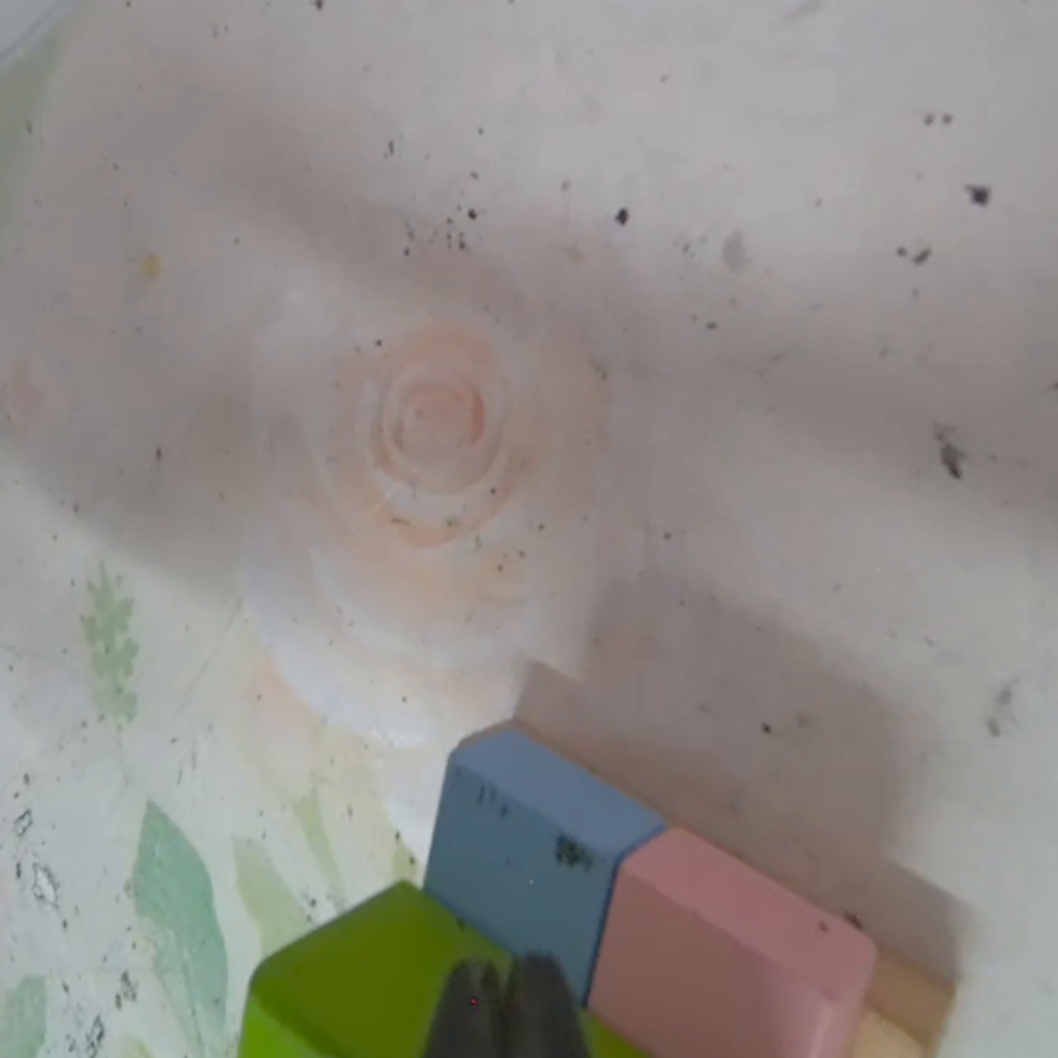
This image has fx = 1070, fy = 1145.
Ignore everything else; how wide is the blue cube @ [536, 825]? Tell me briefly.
I'd put it at 3 centimetres.
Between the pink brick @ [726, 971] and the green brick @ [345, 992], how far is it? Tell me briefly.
They're about 5 centimetres apart.
